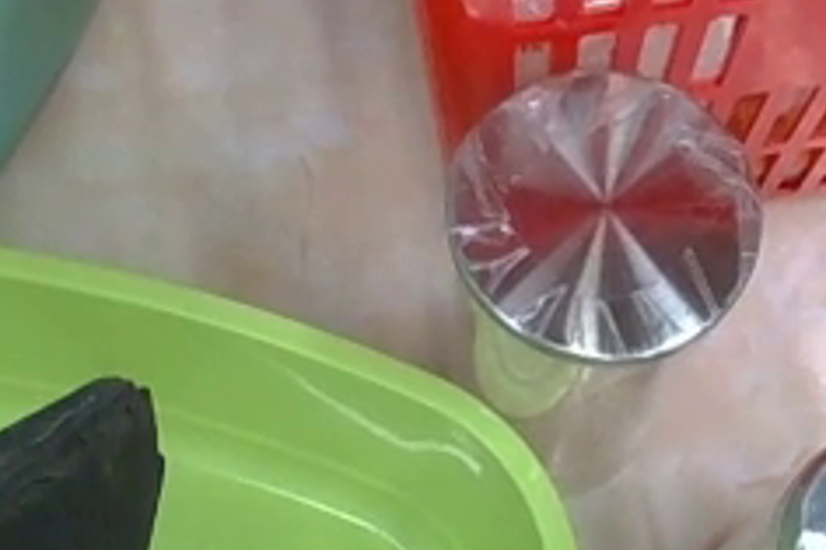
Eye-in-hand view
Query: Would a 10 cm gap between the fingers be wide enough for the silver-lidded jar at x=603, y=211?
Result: Yes.
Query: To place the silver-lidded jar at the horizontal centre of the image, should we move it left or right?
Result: Left.
